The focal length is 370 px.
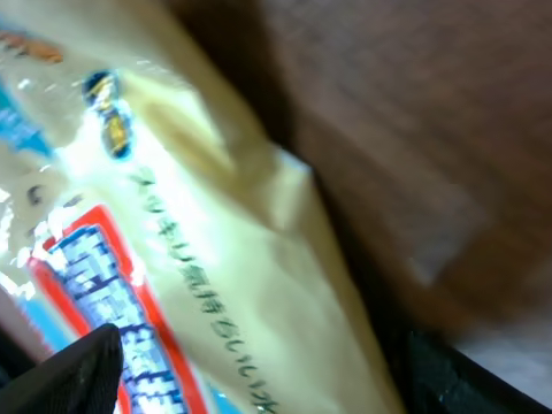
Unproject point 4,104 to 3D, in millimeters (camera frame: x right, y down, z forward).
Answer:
(-67, -25, 88)

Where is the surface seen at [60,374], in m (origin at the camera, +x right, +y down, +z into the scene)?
(-0.039, 0.031, 0.066)

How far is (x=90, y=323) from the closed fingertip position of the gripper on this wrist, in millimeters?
50

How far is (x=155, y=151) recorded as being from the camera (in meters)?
0.07

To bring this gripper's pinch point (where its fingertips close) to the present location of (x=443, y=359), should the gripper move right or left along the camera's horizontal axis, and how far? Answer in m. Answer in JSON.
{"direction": "right", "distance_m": 0.038}

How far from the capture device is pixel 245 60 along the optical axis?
8.4cm

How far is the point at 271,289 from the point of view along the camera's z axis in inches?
2.94

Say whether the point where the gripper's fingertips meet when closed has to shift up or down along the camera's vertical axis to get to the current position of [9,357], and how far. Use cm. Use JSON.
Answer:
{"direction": "down", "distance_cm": 7.8}

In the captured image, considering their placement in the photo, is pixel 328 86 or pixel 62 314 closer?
pixel 328 86

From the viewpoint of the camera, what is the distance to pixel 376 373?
3.31 inches

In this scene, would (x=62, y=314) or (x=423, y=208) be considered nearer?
(x=423, y=208)

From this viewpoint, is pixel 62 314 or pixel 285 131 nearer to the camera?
pixel 285 131

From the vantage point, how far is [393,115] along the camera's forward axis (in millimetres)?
75

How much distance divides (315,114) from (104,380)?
0.08 m

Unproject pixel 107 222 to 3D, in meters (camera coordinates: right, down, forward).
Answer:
(-0.039, 0.004, 0.085)

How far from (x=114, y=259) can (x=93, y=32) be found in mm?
50

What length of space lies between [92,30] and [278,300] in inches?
2.54

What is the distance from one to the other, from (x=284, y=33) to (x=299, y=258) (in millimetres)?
47

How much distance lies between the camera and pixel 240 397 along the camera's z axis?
8.6 centimetres

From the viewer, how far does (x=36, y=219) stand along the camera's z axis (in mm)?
98

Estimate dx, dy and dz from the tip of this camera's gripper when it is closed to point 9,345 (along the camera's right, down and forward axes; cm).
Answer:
(-19.6, 6.9, 17.5)

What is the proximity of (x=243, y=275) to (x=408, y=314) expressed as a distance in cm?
4.5

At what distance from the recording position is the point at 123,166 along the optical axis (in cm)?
7.6

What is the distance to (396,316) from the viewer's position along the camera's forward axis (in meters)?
0.10

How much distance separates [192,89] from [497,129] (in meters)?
0.06
